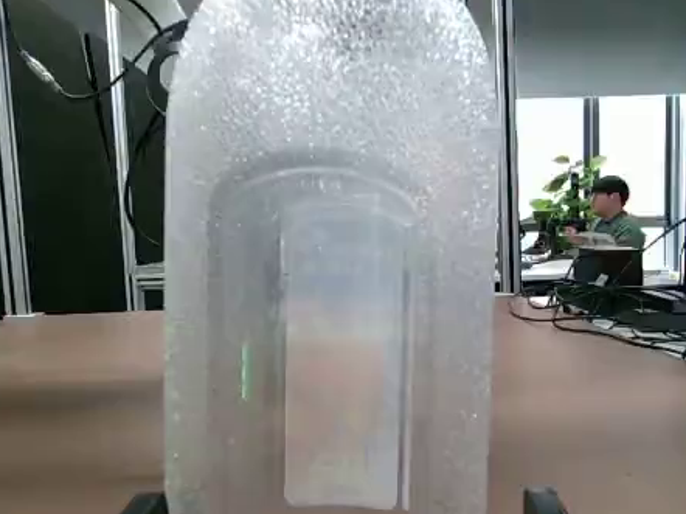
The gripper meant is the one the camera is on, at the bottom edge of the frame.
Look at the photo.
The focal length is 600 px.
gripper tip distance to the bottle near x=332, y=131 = 0.092 m.
